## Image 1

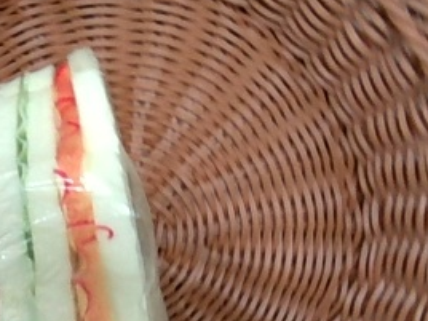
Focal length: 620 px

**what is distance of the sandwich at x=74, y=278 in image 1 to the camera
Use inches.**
Approximately 7.5 inches.

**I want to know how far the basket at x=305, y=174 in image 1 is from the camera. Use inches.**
Approximately 11.3 inches.

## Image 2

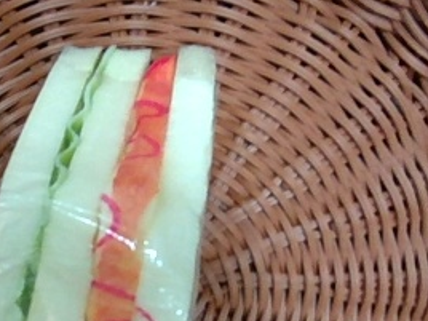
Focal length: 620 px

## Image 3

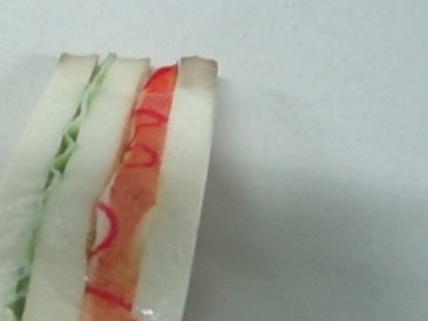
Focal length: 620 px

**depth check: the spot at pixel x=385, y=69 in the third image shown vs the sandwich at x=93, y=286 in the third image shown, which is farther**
The spot at pixel x=385, y=69 in the third image shown.

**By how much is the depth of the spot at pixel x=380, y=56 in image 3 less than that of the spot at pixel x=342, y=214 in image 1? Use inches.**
3.3 inches.

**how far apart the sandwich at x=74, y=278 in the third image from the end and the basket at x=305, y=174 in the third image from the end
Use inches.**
Approximately 5.1 inches.

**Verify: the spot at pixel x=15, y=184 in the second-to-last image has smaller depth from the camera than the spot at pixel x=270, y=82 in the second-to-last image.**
Yes.

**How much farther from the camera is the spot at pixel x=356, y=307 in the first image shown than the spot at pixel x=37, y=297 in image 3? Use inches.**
6.2 inches.

